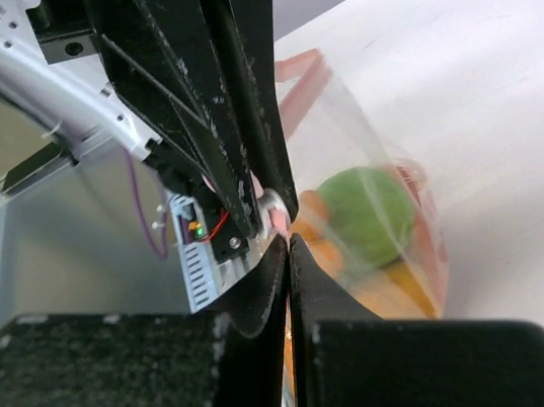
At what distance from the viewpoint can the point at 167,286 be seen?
1.741ft

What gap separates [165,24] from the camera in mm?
116

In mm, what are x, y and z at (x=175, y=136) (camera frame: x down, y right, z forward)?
(-26, -38, 157)

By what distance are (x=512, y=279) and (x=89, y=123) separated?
693 mm

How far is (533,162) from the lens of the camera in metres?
0.412

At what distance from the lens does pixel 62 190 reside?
2.382ft

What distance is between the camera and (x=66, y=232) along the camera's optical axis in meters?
0.663

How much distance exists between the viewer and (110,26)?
0.473ft

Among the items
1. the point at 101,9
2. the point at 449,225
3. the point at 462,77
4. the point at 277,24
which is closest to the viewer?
the point at 101,9

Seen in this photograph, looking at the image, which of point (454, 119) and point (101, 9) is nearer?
point (101, 9)

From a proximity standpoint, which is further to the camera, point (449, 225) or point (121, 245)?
point (121, 245)

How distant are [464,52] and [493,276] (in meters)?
0.316

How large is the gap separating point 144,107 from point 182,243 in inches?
16.26

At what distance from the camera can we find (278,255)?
0.136 meters

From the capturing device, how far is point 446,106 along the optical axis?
1.612ft

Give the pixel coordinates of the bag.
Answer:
(405, 174)

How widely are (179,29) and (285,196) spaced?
6.8 cm

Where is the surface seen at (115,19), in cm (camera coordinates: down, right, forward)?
(-6.5, -5.5, 14.4)
